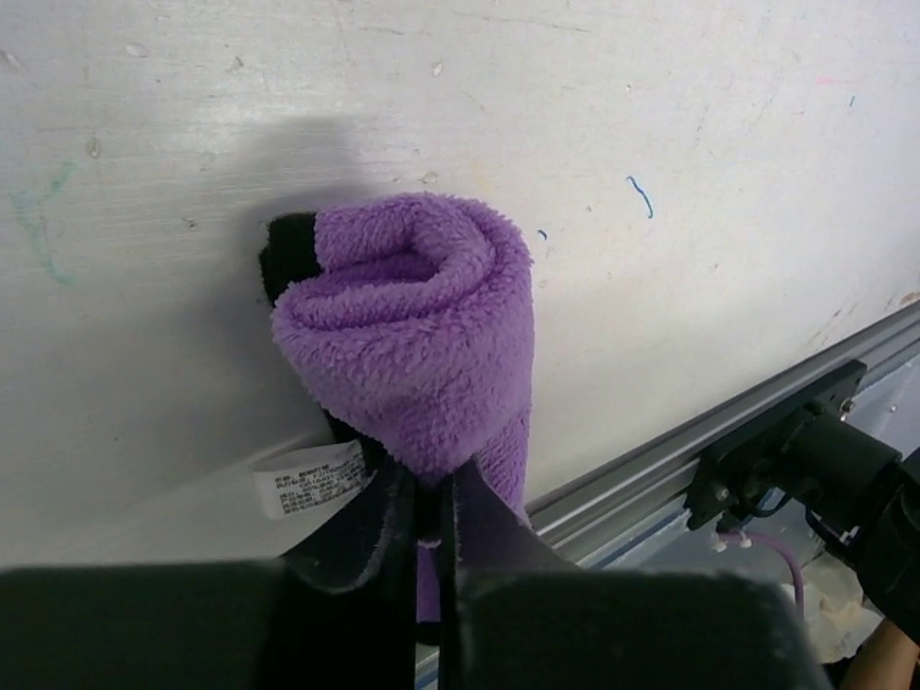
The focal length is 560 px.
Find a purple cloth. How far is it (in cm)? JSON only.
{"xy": [410, 337], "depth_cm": 9.5}
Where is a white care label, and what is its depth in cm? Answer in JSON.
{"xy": [298, 480], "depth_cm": 16.1}
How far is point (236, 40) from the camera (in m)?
0.102
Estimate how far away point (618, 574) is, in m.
0.033
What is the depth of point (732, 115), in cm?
19.9
